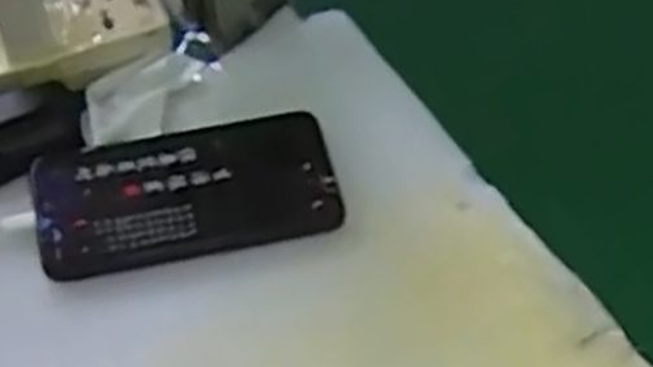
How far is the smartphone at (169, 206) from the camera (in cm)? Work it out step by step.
Opposite edges: (35, 223), (334, 168)
Actual size parallel to the image plane ~ 15.8 cm
Apparent size = sqrt((334 - 35)**2 + (223 - 168)**2) = 304 px
Focal length ~ 1020 px
Distance = focal length * actual size / apparent size = 1020 * 15.8 / 304 = 53.0 cm
